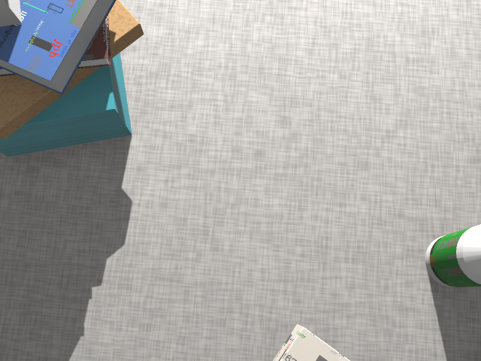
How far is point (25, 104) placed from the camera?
53.3 centimetres

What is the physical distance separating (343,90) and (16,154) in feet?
1.384

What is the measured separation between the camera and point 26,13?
1.641 ft

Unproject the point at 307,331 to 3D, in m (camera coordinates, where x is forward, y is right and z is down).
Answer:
(0.533, 0.070, 0.157)

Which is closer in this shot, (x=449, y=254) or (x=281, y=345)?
(x=449, y=254)

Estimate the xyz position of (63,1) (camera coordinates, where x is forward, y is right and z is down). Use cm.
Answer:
(50.3, -17.4, -17.6)

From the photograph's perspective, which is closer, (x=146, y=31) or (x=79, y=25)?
(x=79, y=25)

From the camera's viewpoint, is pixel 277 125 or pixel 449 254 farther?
pixel 277 125

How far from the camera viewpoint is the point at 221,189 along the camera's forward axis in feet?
2.068

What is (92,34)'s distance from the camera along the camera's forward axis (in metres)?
0.527

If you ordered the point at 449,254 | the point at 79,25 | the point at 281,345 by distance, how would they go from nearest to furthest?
the point at 79,25
the point at 449,254
the point at 281,345

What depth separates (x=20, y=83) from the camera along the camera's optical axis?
1.766 feet

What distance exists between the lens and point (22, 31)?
496mm

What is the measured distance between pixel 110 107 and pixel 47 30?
101 millimetres

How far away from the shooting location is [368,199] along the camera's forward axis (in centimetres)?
62.7

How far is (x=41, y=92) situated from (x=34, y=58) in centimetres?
5.4

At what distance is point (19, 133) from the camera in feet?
1.882

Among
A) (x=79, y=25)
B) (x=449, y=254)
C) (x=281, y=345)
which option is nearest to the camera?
(x=79, y=25)

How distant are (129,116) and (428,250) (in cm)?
40.2

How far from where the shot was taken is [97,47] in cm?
52.9

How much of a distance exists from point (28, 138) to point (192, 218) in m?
0.212

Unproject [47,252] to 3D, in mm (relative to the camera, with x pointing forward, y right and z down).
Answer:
(613, -231, 86)

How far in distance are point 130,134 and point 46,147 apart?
103 millimetres
